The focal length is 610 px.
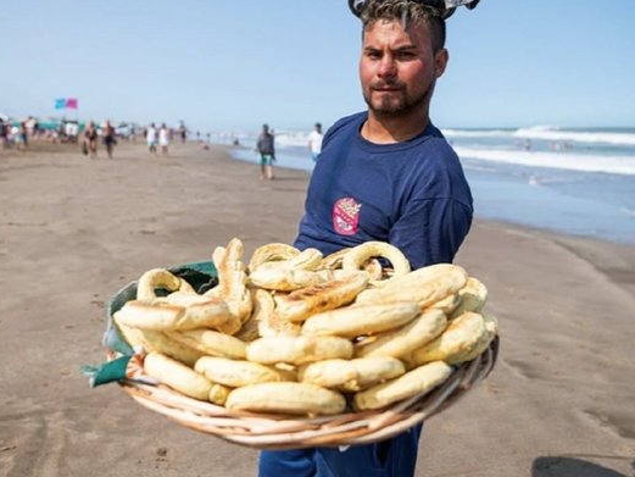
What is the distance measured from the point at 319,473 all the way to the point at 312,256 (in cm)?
81

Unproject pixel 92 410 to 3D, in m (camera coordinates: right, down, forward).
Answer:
(-1.58, 1.20, 4.20)

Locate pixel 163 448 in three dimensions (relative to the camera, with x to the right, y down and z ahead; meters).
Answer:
(-0.97, 1.33, 3.81)

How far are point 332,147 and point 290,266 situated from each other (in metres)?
0.71

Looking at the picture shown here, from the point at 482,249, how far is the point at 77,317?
6.88 m

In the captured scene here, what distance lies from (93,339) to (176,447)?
188 cm

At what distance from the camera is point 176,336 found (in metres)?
1.73

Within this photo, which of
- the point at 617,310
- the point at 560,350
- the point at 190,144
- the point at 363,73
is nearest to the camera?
the point at 363,73

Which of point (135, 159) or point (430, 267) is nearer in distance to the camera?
point (430, 267)

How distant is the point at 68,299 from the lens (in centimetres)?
630

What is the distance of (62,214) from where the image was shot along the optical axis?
11390 mm

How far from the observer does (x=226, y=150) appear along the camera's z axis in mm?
49109

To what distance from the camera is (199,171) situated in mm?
24684

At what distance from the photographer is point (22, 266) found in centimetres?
744

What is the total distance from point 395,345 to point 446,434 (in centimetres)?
273

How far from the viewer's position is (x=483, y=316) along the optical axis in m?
2.01

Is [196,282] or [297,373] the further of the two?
[196,282]

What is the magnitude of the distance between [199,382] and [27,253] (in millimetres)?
7411

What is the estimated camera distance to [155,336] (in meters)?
1.77

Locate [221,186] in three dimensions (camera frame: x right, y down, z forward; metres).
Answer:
(-2.98, -1.62, 18.73)

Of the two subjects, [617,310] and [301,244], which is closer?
[301,244]

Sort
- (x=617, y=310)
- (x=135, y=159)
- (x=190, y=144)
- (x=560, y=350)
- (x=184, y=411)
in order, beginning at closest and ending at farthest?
1. (x=184, y=411)
2. (x=560, y=350)
3. (x=617, y=310)
4. (x=135, y=159)
5. (x=190, y=144)

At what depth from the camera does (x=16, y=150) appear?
33.8 metres
